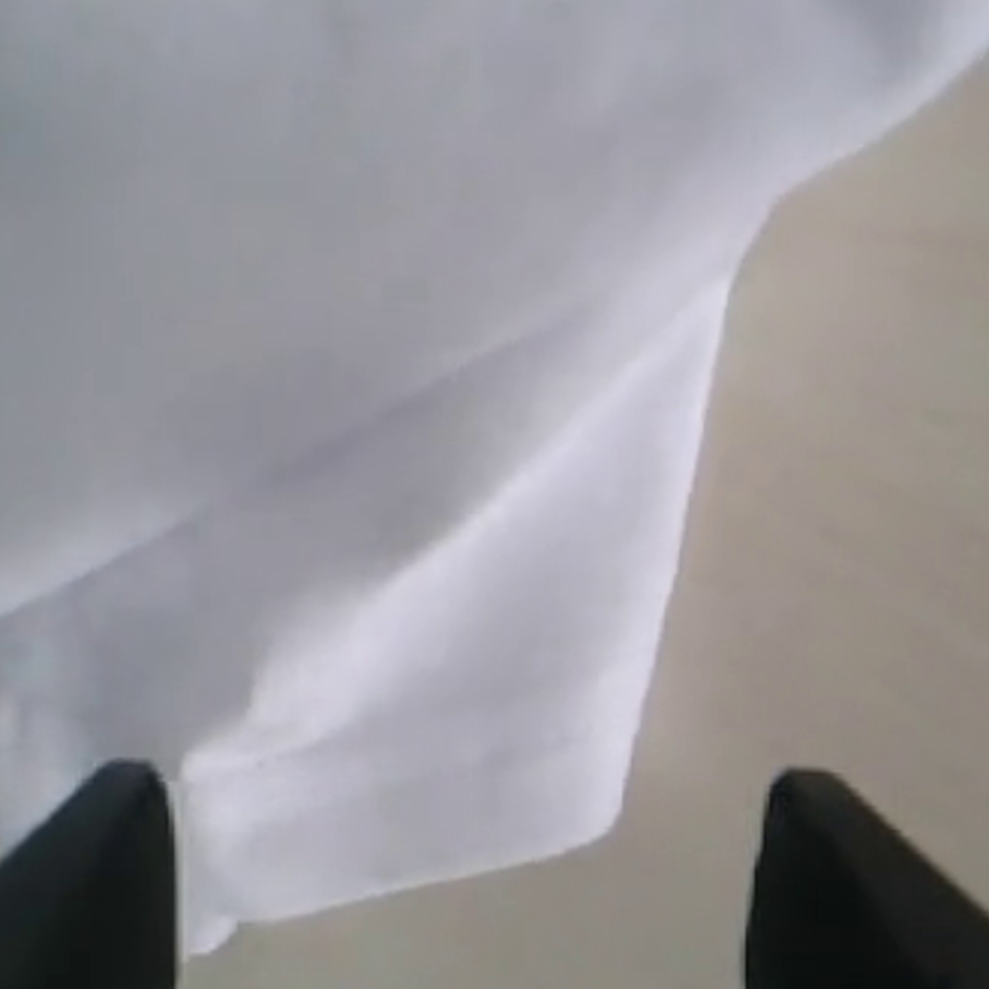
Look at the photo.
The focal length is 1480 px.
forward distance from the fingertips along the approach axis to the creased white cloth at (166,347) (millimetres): 88
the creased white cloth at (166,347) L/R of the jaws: left
